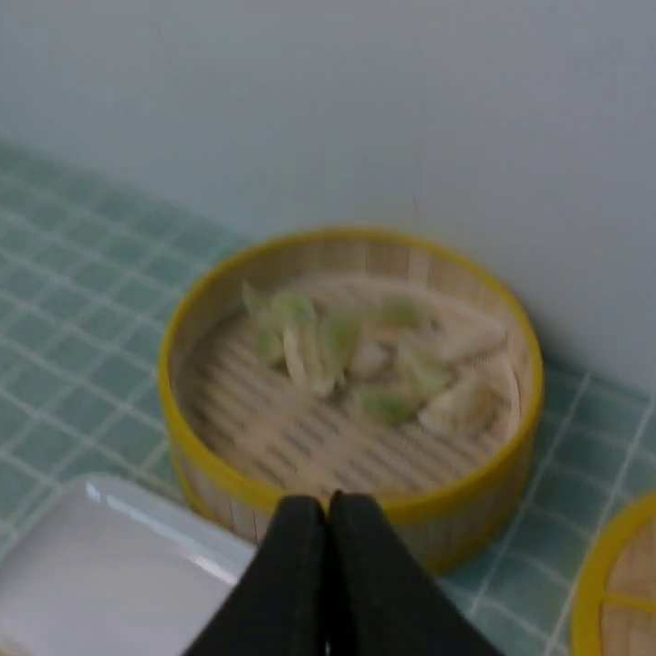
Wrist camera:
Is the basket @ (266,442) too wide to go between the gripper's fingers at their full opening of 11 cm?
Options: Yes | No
Yes
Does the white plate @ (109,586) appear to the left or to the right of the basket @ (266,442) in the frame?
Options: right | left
left
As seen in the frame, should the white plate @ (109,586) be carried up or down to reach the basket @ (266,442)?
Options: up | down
up
